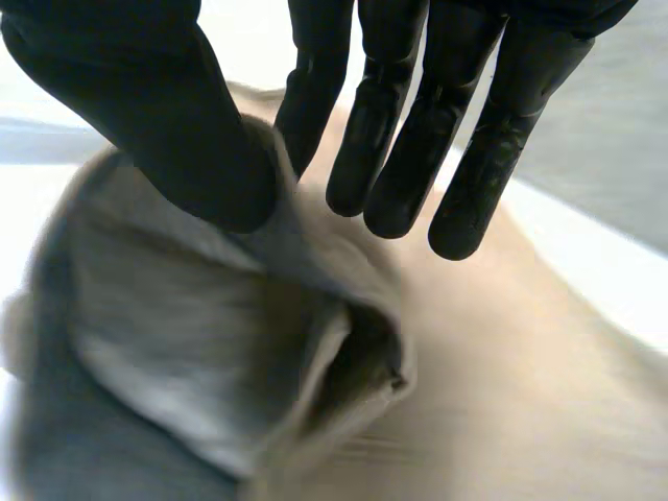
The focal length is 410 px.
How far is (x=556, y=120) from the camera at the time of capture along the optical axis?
65.4 cm

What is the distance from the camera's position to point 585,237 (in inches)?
22.47

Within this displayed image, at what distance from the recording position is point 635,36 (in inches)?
22.34

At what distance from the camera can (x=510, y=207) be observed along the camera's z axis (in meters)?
0.604

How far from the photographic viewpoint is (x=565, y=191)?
0.655 metres

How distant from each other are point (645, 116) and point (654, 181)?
3.60 inches

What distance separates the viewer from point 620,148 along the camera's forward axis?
0.594 m

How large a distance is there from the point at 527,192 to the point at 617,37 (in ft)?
0.806

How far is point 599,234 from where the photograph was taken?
1.945 ft

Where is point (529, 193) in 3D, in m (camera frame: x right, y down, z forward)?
(0.330, -0.088, 0.678)

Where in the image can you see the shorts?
(312, 343)

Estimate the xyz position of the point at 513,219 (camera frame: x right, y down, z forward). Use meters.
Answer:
(0.253, -0.038, 0.568)

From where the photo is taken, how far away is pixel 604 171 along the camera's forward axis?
2.007ft
